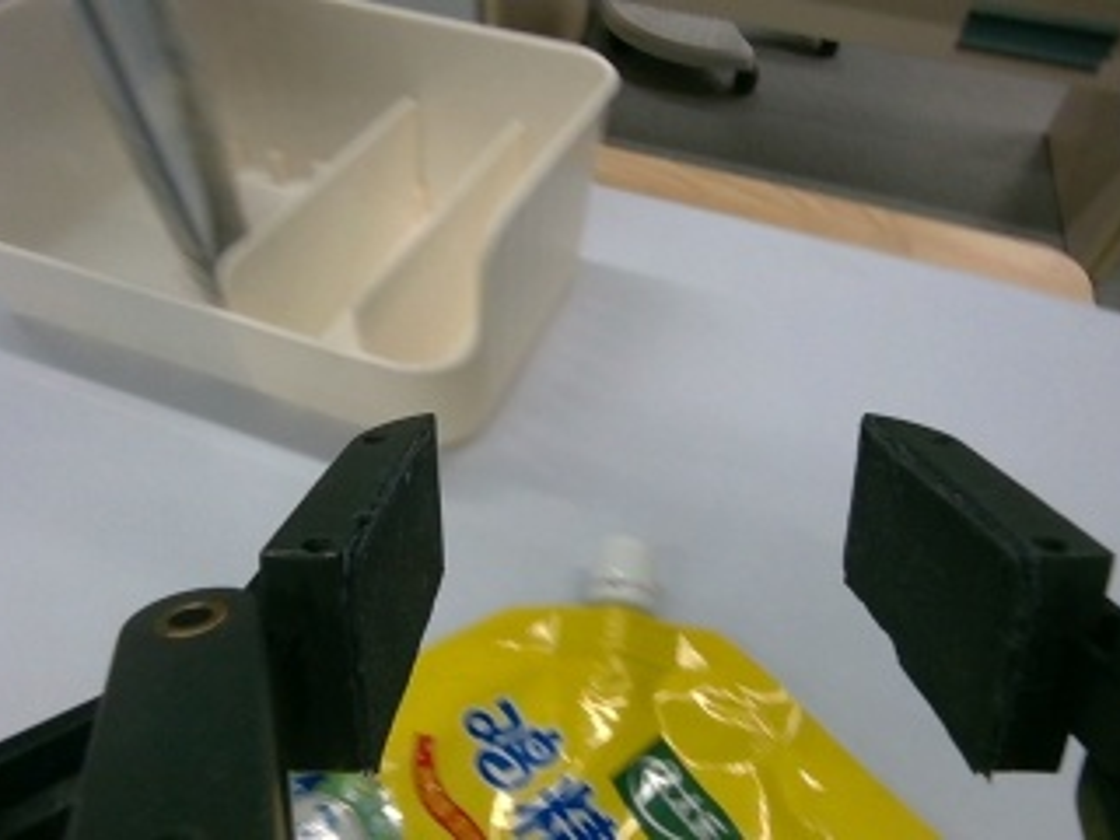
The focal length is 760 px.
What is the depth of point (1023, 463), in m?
0.28
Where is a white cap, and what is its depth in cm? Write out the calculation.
Location: (624, 582)
Edge pixels: (622, 602), (633, 540)
Size in the image = √((633 - 622)² + (602 - 540)²) = 63 px
Real size ≈ 1.8 cm
Depth = focal length × real size / size in the image = 760 × 1.8 / 63 = 21.7 cm
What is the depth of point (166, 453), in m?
0.26
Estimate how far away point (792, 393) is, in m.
0.30
